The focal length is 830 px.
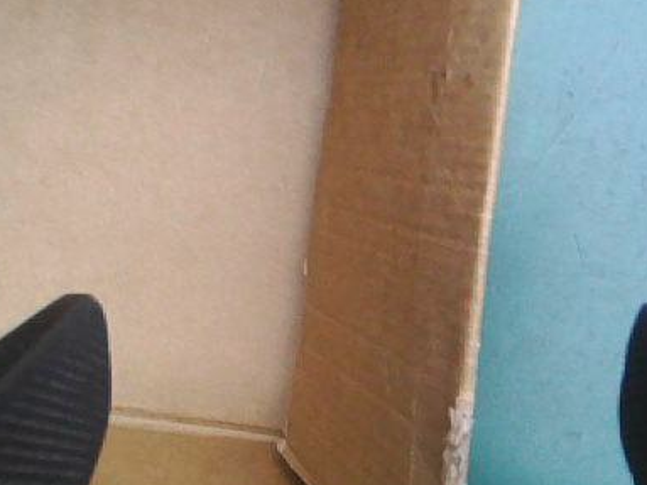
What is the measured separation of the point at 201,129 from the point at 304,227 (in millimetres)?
52

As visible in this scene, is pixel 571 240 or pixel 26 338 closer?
pixel 26 338

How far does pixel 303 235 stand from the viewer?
303 millimetres

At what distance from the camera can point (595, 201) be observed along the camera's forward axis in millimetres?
295

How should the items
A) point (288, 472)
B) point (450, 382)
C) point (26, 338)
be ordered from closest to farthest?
point (26, 338)
point (450, 382)
point (288, 472)

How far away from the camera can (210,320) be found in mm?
308

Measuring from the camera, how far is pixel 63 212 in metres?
0.309

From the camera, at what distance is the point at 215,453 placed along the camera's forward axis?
296 millimetres

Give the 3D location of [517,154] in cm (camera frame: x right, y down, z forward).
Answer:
(7.0, -3.1, 29.7)

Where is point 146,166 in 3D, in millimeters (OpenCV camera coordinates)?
(-64, -28, 305)

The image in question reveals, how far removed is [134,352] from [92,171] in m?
0.067

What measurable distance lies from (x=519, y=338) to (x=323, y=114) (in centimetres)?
10.6

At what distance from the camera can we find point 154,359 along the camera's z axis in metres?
0.310

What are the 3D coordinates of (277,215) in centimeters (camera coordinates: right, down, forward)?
(-1.6, -1.0, 30.3)

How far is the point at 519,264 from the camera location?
0.300 metres

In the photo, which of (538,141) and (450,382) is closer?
(450,382)

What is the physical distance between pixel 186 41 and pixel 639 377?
0.225 metres

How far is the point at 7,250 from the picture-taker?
0.312m

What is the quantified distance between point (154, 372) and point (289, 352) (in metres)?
0.049

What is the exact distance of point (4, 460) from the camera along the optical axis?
0.095 m

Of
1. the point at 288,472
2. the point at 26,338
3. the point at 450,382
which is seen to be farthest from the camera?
the point at 288,472
